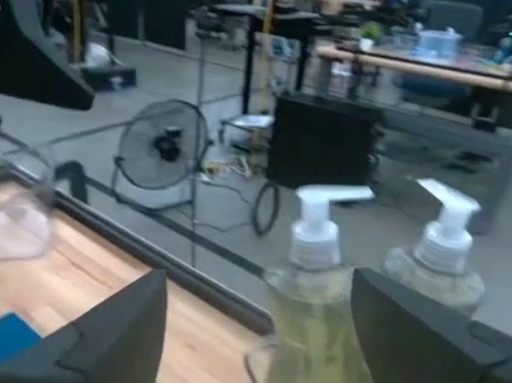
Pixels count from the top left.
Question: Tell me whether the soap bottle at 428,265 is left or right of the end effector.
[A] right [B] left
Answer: A

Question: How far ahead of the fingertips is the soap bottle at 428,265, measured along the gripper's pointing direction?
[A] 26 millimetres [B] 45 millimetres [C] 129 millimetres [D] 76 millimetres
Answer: C

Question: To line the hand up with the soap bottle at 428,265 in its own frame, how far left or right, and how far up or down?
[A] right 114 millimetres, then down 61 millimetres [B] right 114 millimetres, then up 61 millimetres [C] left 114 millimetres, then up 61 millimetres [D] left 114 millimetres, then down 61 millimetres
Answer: A

